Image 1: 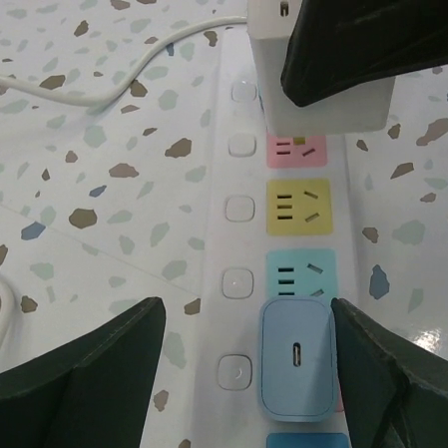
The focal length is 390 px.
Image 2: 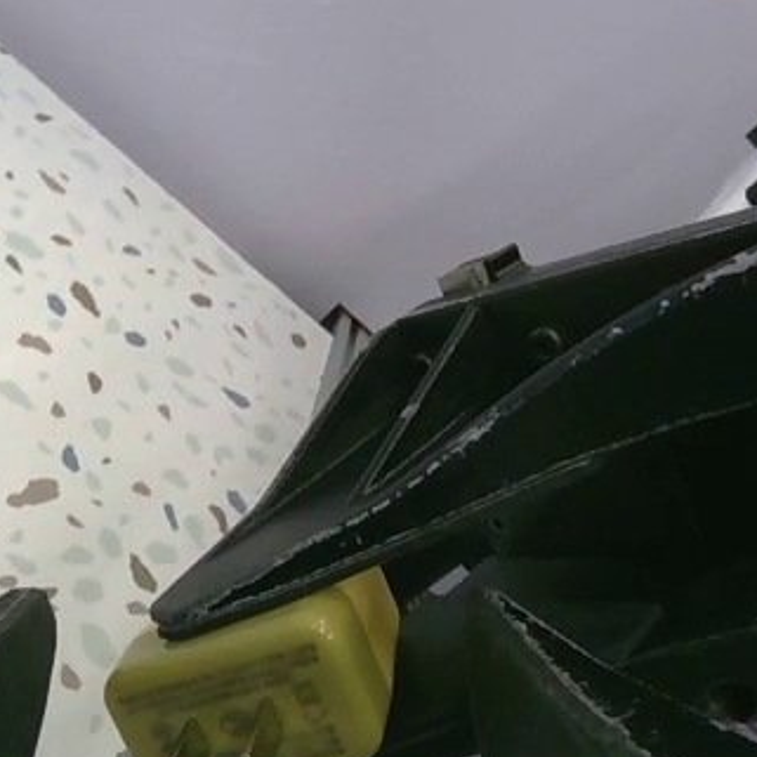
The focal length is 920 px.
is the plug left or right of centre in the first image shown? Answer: Right.
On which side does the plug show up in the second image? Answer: Left.
